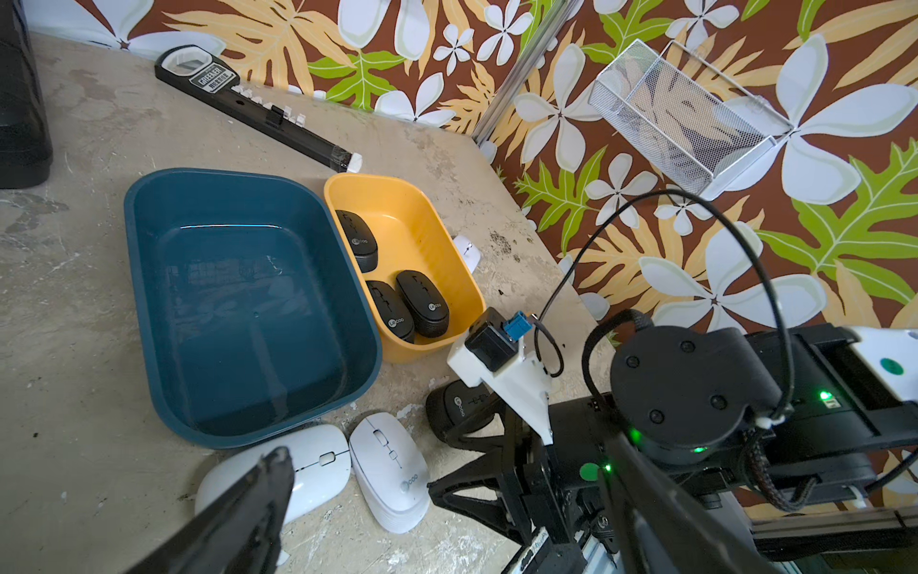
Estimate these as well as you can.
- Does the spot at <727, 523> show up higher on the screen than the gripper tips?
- No.
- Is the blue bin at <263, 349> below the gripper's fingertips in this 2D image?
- No.
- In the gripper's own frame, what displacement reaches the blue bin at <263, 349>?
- In gripper coordinates, the offset from the fingertips to the blue bin at <263, 349> is 18.6 cm to the left, 10.6 cm down and 18.6 cm forward.
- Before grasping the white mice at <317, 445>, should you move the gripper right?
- No.
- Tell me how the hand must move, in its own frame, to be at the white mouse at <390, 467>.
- Shift 5.9 cm to the left, 18.2 cm down and 12.5 cm forward.
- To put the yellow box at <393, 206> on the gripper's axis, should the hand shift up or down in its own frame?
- In the gripper's own frame, the vertical direction toward the yellow box at <393, 206> is down.
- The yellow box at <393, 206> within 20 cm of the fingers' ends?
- No.
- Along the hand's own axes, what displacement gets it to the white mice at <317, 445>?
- The TCP reaches the white mice at <317, 445> after a tool-frame translation of 11.7 cm to the left, 15.1 cm down and 12.2 cm forward.
